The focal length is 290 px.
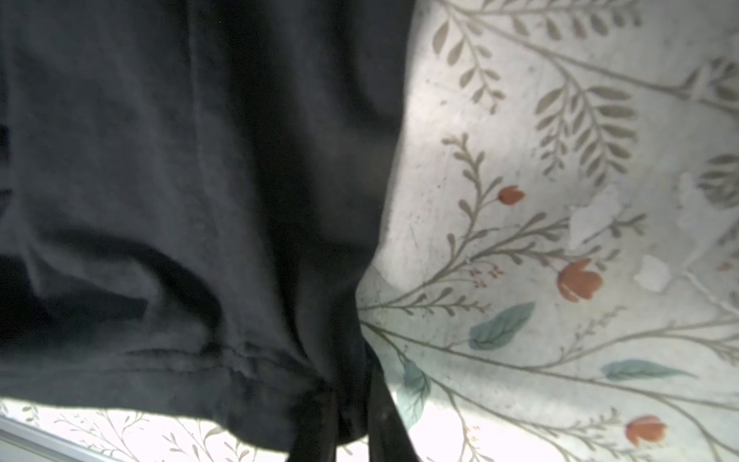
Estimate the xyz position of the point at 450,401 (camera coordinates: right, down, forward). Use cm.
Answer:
(2.9, 5.9, 10.8)

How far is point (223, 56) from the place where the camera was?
0.060 meters

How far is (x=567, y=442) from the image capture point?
4.19 inches

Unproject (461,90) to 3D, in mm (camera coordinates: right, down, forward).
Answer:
(25, -36, 78)

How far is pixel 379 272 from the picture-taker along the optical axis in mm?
97

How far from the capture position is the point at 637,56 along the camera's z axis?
2.84 inches

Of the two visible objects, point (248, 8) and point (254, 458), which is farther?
point (254, 458)

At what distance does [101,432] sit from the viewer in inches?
5.64

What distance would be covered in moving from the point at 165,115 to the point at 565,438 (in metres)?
0.154

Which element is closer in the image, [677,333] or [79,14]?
[79,14]

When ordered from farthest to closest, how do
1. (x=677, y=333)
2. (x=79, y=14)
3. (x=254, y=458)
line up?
(x=254, y=458)
(x=677, y=333)
(x=79, y=14)

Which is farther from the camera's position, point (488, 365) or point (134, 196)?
point (488, 365)

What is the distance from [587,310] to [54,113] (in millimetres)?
151

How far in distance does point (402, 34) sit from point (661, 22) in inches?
2.35

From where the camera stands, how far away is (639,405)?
9.9cm

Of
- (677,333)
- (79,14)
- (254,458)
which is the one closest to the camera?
(79,14)

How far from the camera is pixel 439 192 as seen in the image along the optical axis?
0.285ft

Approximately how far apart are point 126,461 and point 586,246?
0.754 ft

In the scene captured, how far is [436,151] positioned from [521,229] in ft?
0.109

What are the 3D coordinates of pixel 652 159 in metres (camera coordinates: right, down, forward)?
(0.073, -0.017, 0.078)

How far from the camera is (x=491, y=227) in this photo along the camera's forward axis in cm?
8.8

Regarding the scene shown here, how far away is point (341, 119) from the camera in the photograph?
0.245 feet
